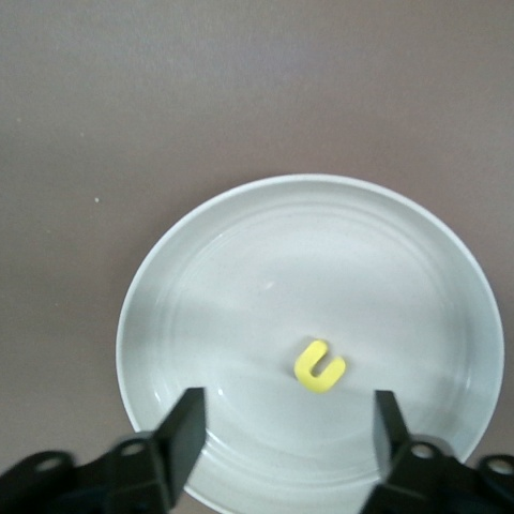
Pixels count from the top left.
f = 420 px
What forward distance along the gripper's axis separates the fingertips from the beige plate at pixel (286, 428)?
0.074 m.
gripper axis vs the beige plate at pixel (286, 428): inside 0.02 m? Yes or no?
No.
